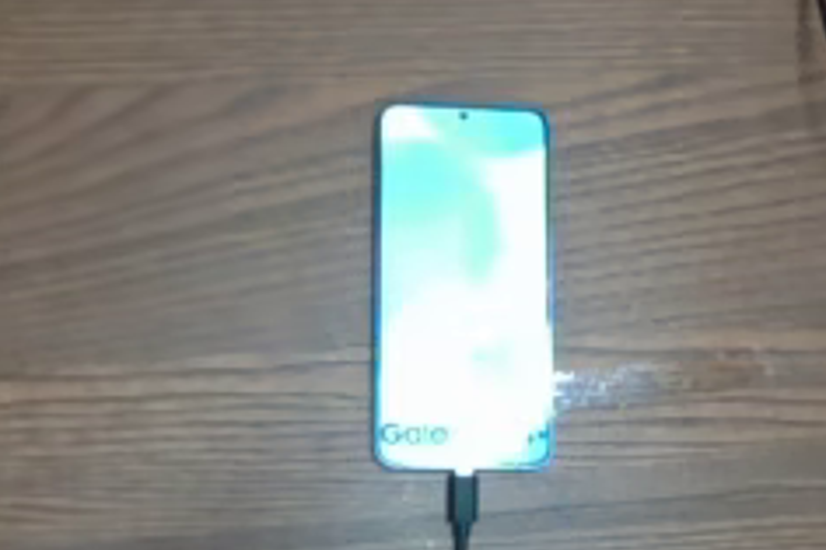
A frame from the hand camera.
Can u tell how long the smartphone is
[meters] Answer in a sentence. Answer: The maximum extent of the smartphone is roughly 0.157 m.
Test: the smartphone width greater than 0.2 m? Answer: No.
